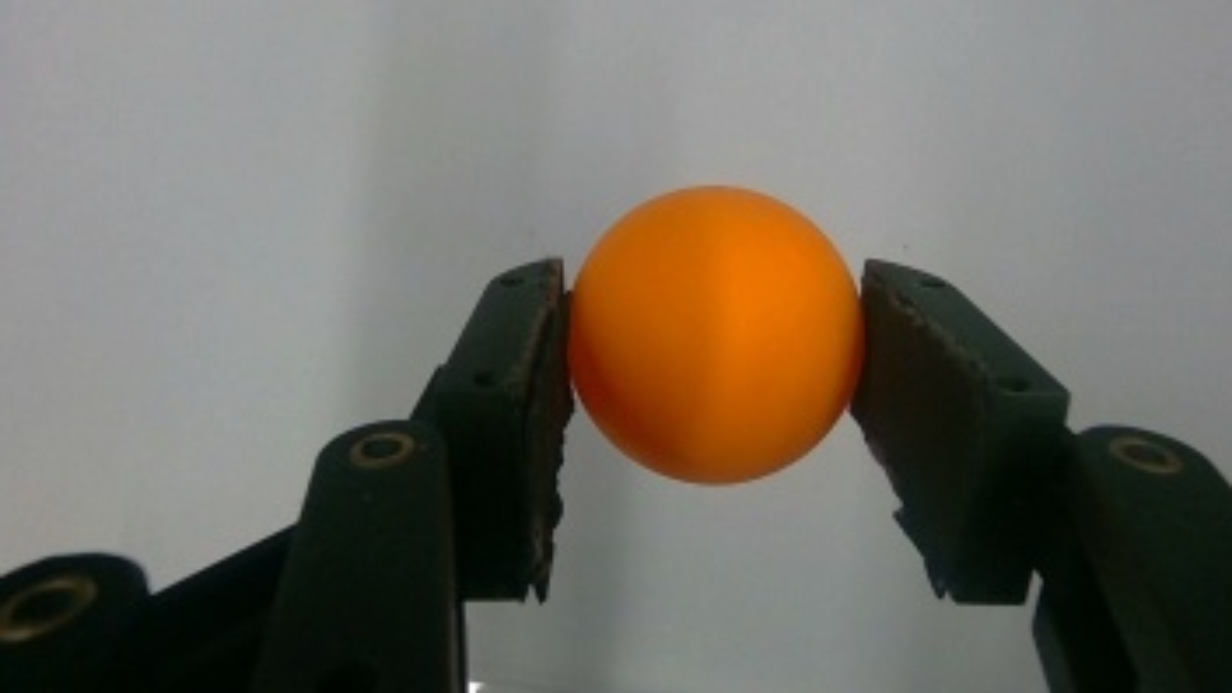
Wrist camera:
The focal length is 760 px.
A grasp on the orange ball requires a jaw opening of about 3.3 cm.
